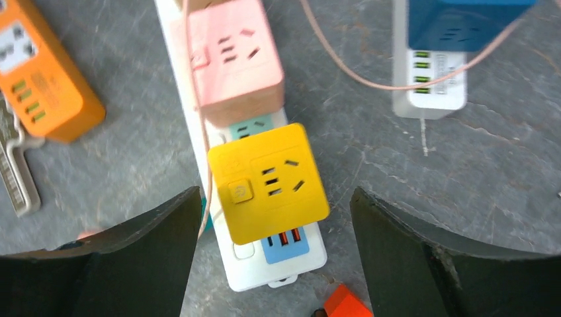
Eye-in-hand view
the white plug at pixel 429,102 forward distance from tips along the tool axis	10.2cm
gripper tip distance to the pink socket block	7.9cm
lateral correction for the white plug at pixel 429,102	right
